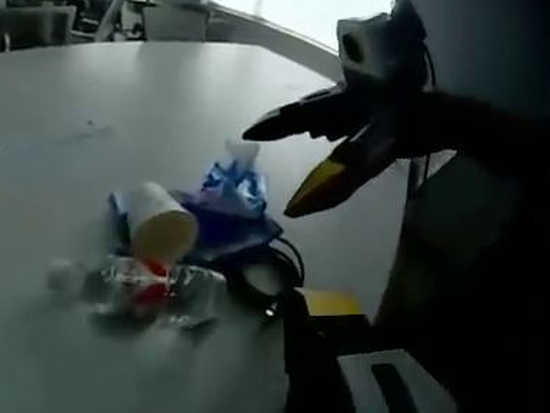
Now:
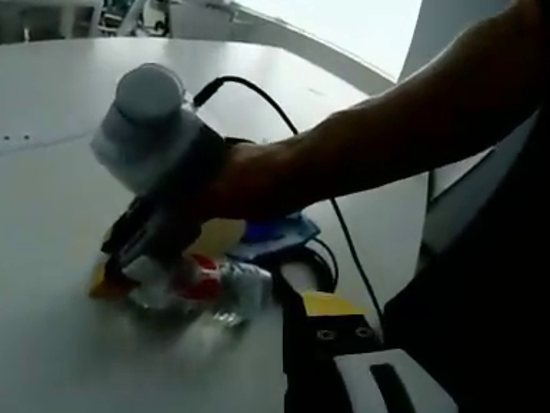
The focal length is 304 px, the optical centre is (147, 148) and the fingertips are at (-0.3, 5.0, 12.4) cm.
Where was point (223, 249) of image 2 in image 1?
[178, 253]
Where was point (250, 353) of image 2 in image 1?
[212, 354]
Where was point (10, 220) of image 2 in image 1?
out of view
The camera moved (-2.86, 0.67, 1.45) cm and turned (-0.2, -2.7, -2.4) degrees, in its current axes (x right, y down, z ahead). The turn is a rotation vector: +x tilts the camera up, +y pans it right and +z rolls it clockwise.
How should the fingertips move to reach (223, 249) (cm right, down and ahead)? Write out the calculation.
Match in image 1: (178, 253)
Lens distortion: too large to triangulate
Depth by eye ≈ 29.1 cm
Right of the camera ≈ 7.7 cm
Down from the camera ≈ 10.3 cm
From the fingertips = (right, down, depth) − fingertips = (7.7, 10.3, 29.1) − (-0.3, 5.0, 12.4) = (8.0, 5.3, 16.7) cm
Between the fingers? no
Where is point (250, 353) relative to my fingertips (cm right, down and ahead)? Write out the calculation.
Match in image 1: (212, 354)
Lens distortion: too large to triangulate
Depth by eye ≈ 22.6 cm
Right of the camera ≈ 9.7 cm
Down from the camera ≈ 19.4 cm
From the fingertips = (right, down, depth) − fingertips = (9.7, 19.4, 22.6) − (-0.3, 5.0, 12.4) = (10.0, 14.4, 10.2) cm
Between the fingers? no
